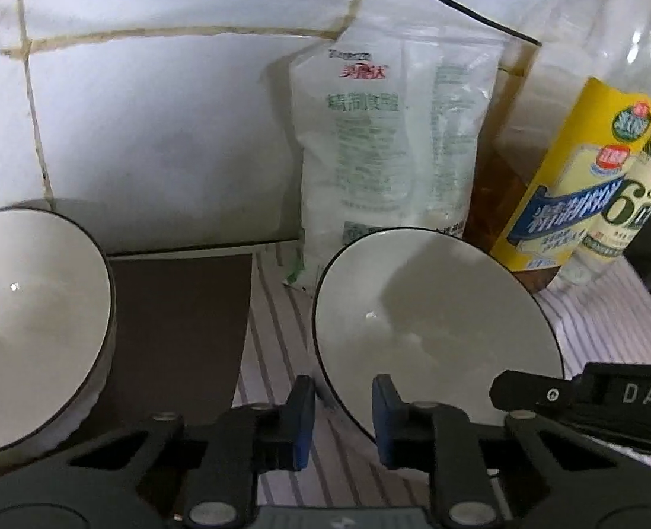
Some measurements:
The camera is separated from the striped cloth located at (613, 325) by 0.29 meters.
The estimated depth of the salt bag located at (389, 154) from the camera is 0.21 meters.
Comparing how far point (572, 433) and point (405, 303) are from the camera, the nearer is point (572, 433).
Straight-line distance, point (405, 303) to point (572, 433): 0.14 meters.
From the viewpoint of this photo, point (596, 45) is 0.17 meters away.
